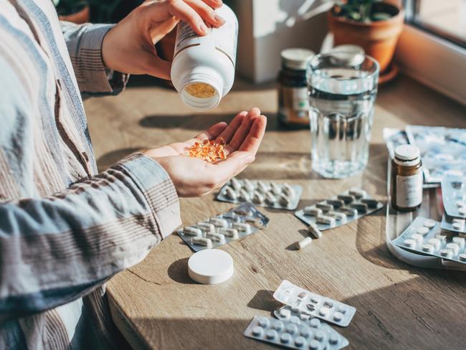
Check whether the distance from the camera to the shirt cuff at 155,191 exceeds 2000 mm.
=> no
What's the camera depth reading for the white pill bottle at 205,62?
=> Close to 788 mm.
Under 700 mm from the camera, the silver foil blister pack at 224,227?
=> no
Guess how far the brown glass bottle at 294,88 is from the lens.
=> Close to 1034 mm.
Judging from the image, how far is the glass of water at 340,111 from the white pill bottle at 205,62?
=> Looks like 237 mm.
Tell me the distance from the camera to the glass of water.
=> It's 972 mm away.
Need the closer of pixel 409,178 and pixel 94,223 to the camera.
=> That would be pixel 94,223.
